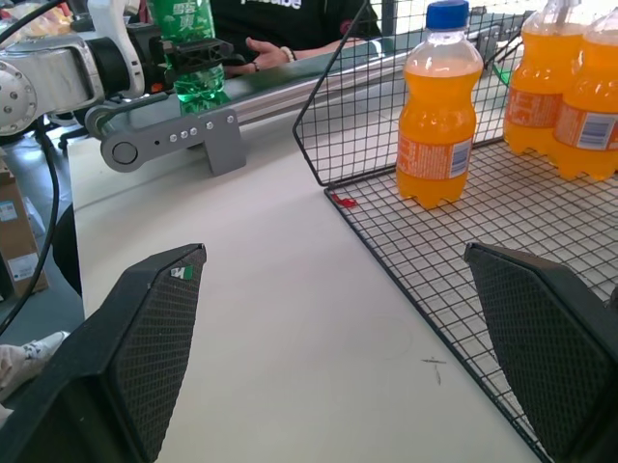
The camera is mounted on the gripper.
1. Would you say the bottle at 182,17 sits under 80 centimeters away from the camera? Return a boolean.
True
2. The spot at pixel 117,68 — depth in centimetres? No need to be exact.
36
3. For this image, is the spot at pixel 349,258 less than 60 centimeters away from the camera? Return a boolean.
True
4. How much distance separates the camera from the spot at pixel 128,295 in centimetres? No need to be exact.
7
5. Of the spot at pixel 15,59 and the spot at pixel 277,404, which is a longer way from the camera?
spot at pixel 15,59
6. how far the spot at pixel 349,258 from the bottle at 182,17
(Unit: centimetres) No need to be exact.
29
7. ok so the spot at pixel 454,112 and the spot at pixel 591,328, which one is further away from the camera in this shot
spot at pixel 454,112
